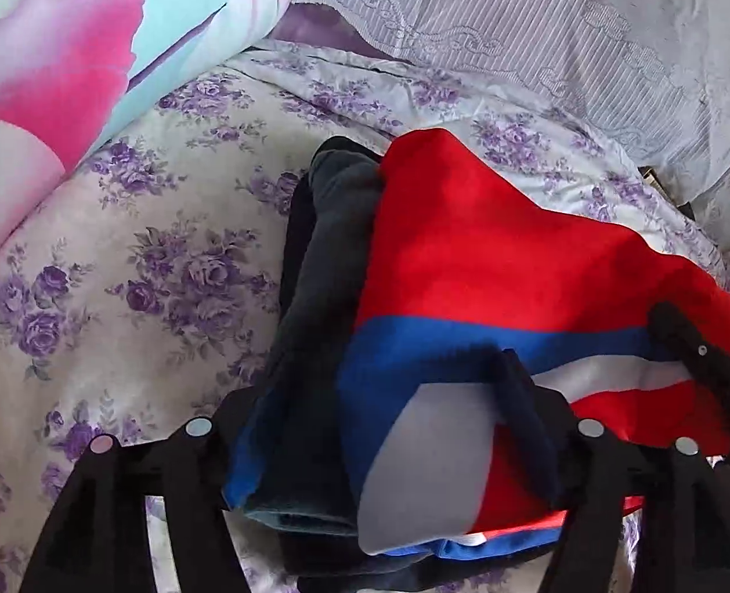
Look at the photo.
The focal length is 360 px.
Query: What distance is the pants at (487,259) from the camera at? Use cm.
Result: 11 centimetres.
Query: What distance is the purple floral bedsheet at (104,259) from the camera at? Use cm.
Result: 13 centimetres.
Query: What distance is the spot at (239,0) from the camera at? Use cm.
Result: 19 centimetres.
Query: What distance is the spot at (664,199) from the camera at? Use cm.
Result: 32 centimetres.
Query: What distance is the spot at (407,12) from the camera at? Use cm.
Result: 28 centimetres.
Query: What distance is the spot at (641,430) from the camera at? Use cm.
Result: 10 centimetres.
